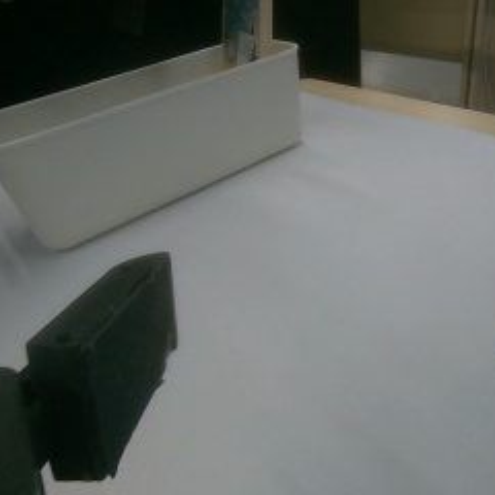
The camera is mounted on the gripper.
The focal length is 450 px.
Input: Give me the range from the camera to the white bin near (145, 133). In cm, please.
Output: About 34.8 centimeters from the camera.
